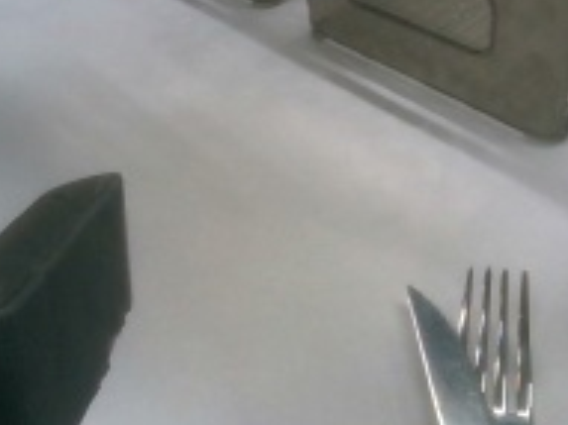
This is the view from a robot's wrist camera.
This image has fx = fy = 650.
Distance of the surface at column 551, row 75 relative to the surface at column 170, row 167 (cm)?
~16.2 centimetres
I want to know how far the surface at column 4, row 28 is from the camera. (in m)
~0.394 metres
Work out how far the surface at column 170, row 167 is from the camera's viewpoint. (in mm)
~287 millimetres
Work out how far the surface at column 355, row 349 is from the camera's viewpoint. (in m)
~0.216 metres
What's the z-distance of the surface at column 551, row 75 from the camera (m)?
~0.242 metres
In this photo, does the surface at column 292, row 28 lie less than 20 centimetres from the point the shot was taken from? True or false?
False
